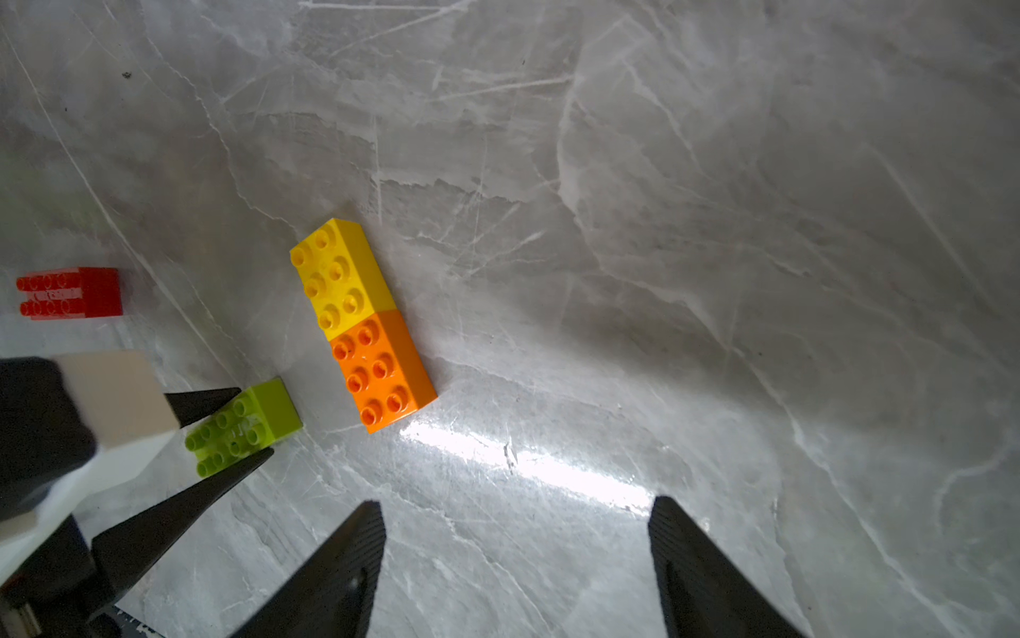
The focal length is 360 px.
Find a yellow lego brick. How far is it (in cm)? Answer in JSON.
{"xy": [334, 260], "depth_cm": 17.3}
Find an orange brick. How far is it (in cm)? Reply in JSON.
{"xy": [377, 357], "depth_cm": 17.1}
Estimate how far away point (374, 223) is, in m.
0.188
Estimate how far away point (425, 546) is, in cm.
19.6
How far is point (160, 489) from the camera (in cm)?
25.9
